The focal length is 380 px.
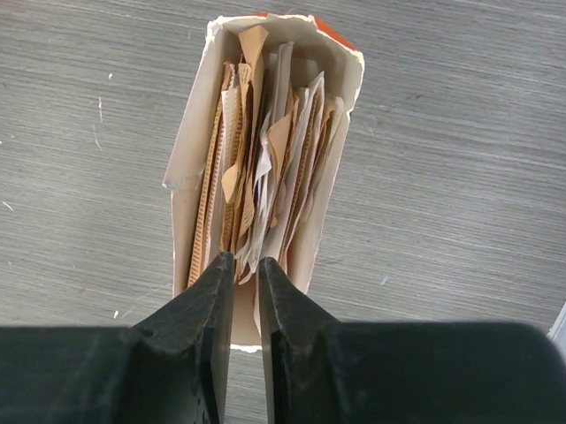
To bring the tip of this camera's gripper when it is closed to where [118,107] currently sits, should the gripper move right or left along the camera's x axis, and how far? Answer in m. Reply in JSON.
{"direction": "left", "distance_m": 0.103}

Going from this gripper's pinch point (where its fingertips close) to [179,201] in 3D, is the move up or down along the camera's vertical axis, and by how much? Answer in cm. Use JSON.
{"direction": "up", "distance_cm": 2.4}

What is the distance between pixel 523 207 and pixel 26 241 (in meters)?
0.388

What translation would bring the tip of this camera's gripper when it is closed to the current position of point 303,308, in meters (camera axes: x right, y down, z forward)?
(0.020, 0.003, -0.058)

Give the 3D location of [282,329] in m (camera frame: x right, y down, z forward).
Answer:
(0.000, 0.024, 0.076)

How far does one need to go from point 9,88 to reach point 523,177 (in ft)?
1.233

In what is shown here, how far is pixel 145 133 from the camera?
0.273 meters

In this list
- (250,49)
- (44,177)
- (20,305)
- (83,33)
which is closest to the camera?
(250,49)

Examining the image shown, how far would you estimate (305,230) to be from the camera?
169mm

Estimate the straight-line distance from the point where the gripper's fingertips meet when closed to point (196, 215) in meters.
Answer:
0.029

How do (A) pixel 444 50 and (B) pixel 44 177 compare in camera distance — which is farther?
(B) pixel 44 177

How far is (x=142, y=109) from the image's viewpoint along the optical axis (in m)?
0.268

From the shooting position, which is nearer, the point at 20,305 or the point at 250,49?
the point at 250,49

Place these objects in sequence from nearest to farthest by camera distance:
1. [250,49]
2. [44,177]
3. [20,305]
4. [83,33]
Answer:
[250,49] → [83,33] → [44,177] → [20,305]

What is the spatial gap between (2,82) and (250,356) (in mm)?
290

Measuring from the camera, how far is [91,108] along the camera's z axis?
0.267 metres

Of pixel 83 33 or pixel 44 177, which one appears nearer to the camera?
pixel 83 33

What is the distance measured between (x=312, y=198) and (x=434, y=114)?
153 mm

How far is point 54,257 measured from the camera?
0.302 metres

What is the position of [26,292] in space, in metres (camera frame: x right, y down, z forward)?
(-0.223, 0.070, 0.312)

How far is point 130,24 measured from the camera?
0.823 ft

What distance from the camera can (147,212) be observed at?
0.954ft

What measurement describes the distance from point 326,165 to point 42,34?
9.07 inches

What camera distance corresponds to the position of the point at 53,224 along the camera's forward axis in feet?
0.963

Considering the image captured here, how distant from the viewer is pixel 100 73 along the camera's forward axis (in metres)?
0.260

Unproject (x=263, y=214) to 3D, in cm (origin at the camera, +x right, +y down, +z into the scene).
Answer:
(-0.8, 0.1, 15.1)

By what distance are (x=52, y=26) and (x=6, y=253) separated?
7.34 inches
